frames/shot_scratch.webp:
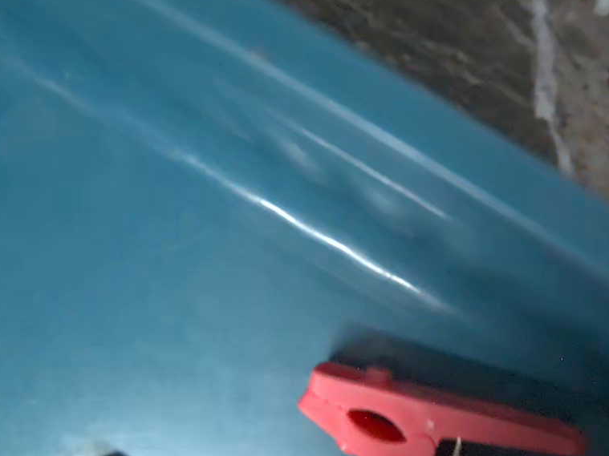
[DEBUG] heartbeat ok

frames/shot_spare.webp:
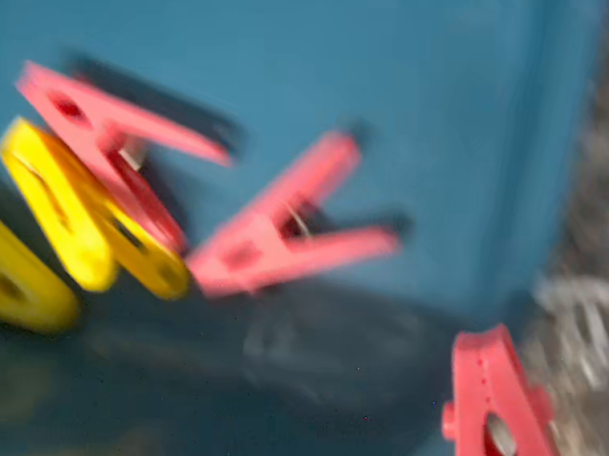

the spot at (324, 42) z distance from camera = 6.6 inches.
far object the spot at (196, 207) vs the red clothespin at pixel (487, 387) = The spot at (196, 207).
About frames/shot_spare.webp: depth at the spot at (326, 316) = 6.3 inches.
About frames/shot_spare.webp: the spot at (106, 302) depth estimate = 7.2 inches.
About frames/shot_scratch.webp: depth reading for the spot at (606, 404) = 3.8 inches.
